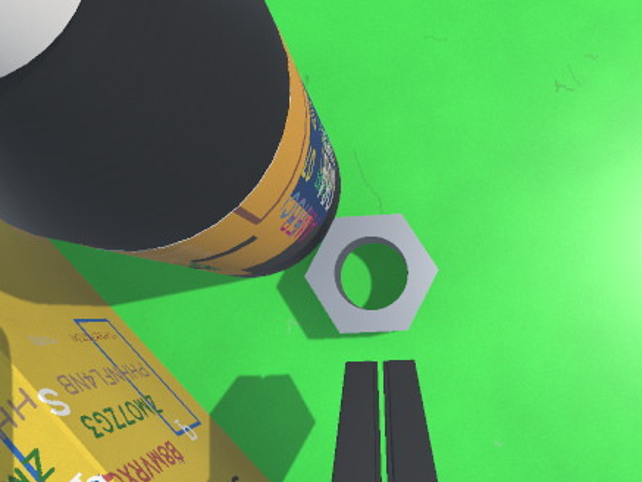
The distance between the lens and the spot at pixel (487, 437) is 180 mm.
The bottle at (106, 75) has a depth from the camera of 77 mm.
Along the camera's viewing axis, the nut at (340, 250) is 175 mm out.
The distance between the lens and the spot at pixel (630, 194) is 182 mm.
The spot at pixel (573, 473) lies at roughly 175 mm from the camera.
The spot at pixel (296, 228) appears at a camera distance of 154 mm.
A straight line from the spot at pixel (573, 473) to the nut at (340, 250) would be 92 mm long.
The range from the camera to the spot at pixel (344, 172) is 194 mm.
